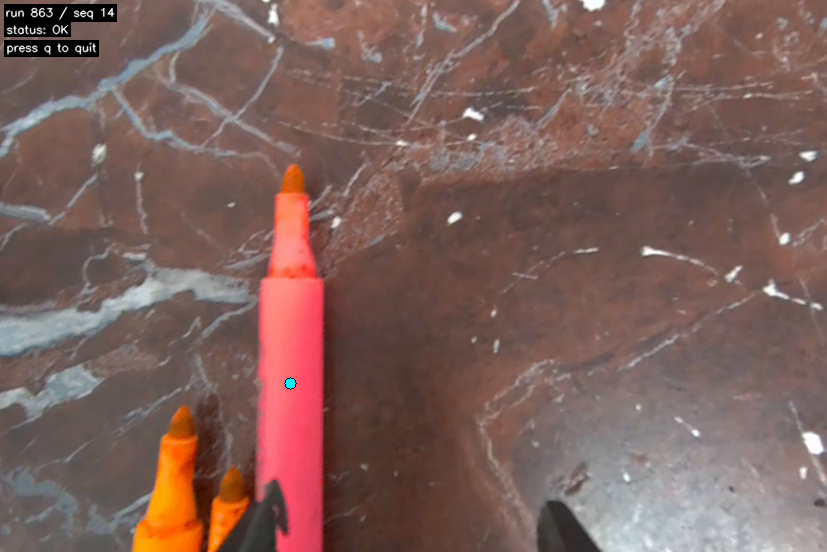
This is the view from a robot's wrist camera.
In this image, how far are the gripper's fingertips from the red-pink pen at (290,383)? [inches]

1.8

